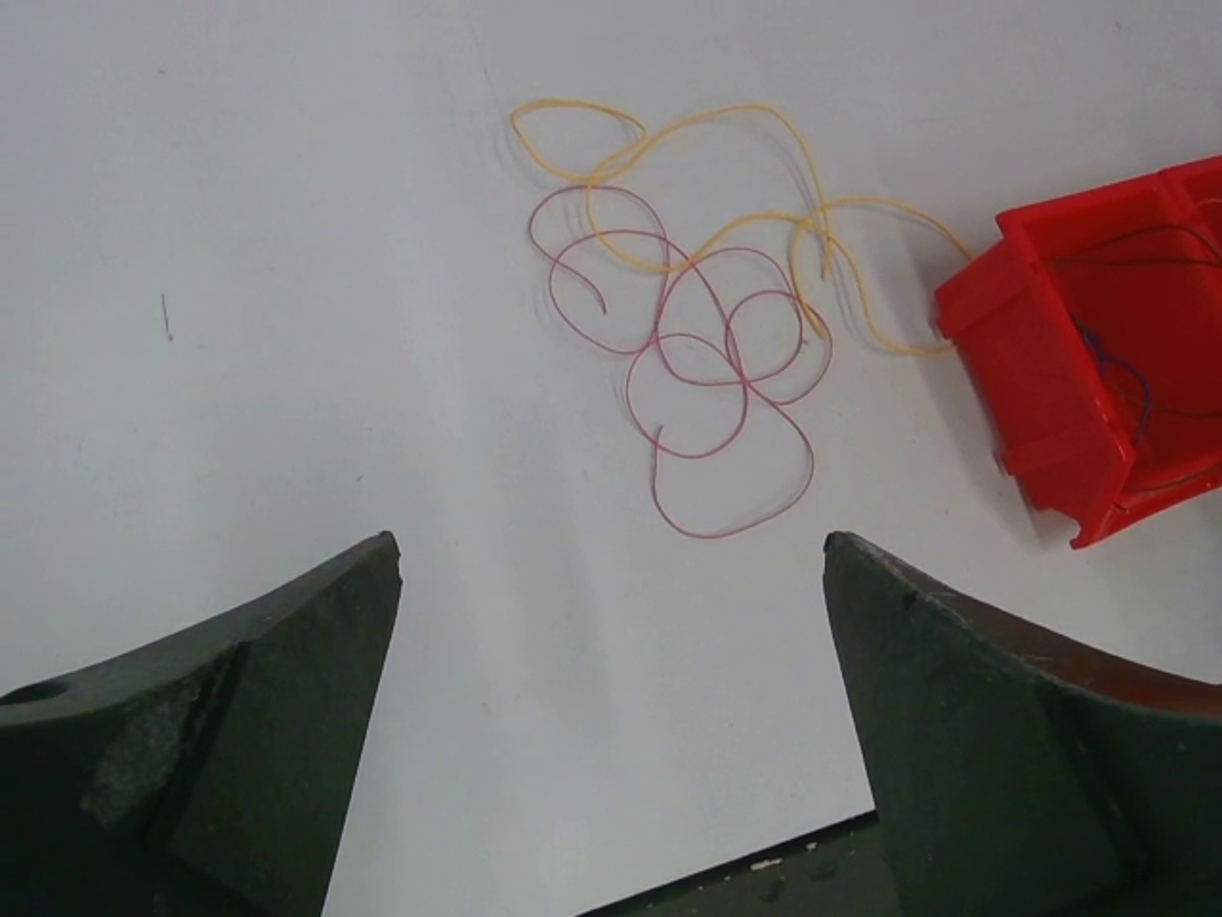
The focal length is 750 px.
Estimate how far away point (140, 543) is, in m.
0.332
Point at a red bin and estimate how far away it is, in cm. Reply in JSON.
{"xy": [1022, 365], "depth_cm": 40.9}
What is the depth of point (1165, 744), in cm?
5.8
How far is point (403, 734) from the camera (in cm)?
33.4
